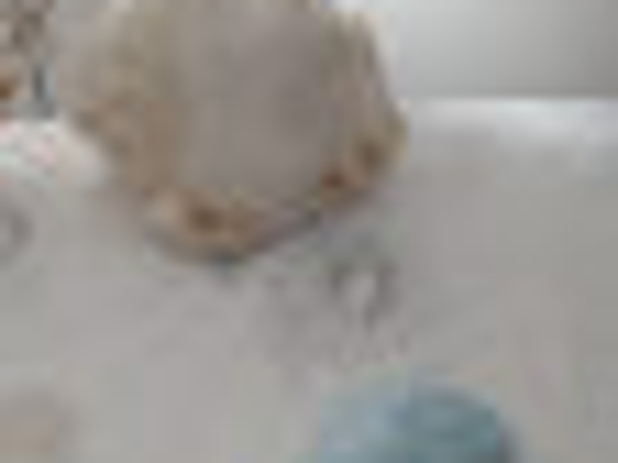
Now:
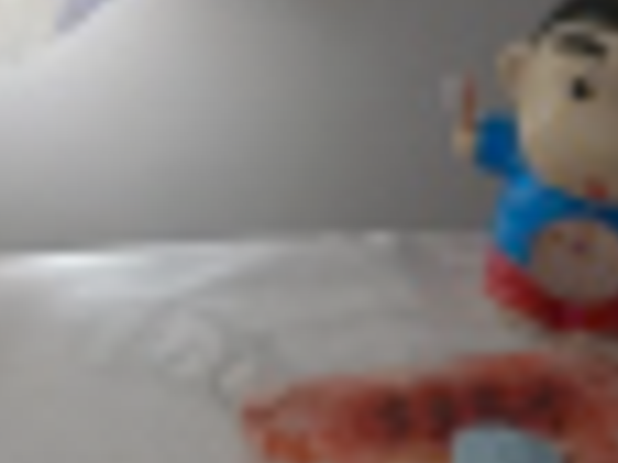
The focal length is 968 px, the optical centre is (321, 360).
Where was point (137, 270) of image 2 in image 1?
[584, 118]
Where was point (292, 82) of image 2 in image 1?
out of view
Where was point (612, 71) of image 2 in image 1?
out of view
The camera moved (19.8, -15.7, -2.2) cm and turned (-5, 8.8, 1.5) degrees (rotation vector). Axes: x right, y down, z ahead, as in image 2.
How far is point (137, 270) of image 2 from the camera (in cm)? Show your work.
In image 1: (584, 118)
Lens distortion: too large to triangulate
Estimated depth ≈ 63.9 cm
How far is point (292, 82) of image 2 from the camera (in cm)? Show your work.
In image 1: out of view, so can't triangulate
Estimated depth ≈ 81.9 cm
